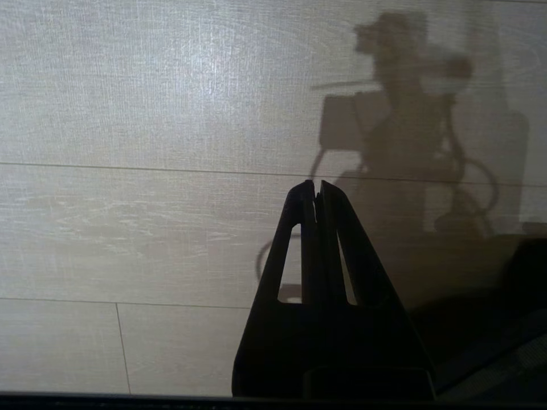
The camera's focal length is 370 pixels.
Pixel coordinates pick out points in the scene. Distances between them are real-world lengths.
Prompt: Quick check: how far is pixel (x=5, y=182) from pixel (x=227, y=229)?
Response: Roughly 27.7 cm.

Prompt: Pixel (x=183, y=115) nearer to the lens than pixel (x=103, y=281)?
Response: Yes.

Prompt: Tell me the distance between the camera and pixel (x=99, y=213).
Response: Roughly 47.0 cm.

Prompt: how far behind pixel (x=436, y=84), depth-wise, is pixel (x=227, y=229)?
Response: Roughly 7.1 cm.

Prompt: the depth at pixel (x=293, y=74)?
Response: Roughly 40.3 cm.

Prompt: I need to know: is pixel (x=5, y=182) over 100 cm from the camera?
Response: No.

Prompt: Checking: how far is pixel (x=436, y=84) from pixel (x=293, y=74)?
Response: Roughly 15.7 cm.

